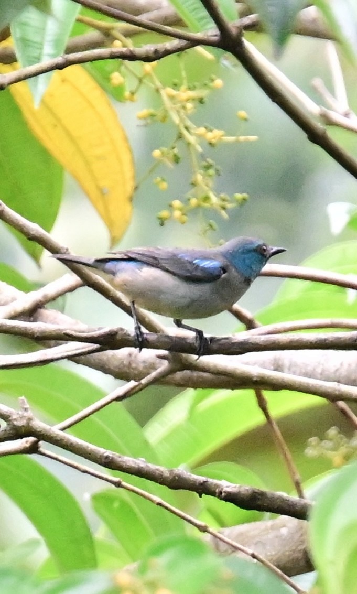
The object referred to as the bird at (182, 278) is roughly 0.12 meters long.
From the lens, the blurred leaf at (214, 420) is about 0.61 meters away.
